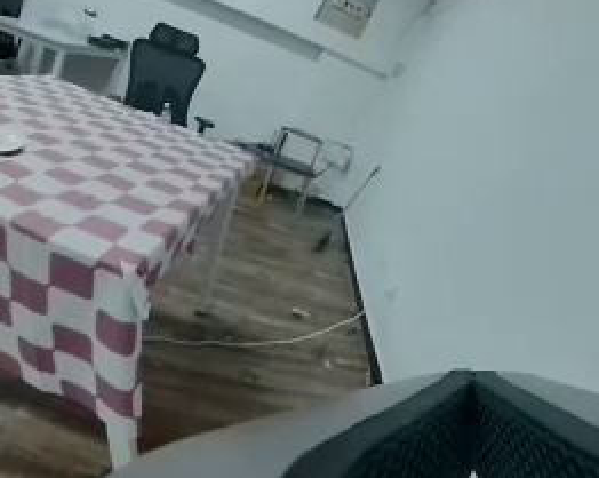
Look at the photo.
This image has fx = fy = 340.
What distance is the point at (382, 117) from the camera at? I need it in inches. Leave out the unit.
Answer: 115.4
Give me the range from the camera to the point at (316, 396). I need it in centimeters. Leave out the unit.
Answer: 141.3
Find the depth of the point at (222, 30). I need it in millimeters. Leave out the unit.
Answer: 3049
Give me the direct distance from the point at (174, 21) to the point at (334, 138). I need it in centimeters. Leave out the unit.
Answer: 183.7
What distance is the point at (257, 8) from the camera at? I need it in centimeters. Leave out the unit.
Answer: 294.3
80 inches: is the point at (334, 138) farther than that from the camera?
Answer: Yep.
